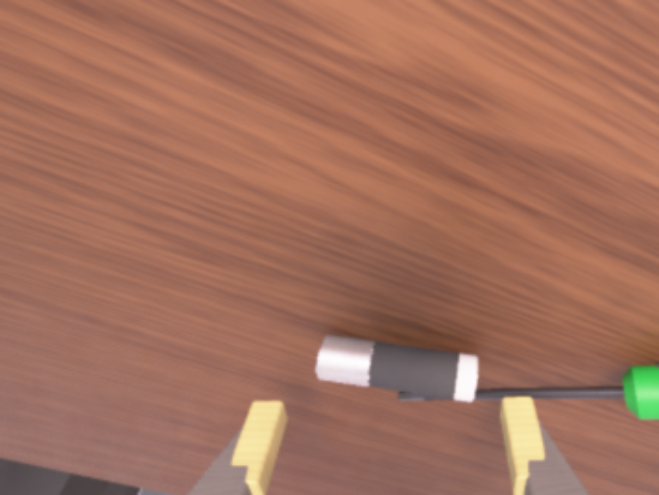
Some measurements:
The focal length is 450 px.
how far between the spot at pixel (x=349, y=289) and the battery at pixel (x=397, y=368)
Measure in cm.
About 3.1 centimetres
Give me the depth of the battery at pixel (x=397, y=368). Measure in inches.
About 5.4 inches
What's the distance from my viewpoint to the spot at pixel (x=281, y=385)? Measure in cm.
About 20.4 centimetres
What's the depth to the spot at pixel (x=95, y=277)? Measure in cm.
About 16.2 centimetres
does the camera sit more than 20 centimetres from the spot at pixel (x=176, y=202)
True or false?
False
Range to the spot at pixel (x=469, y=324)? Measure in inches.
About 5.0 inches
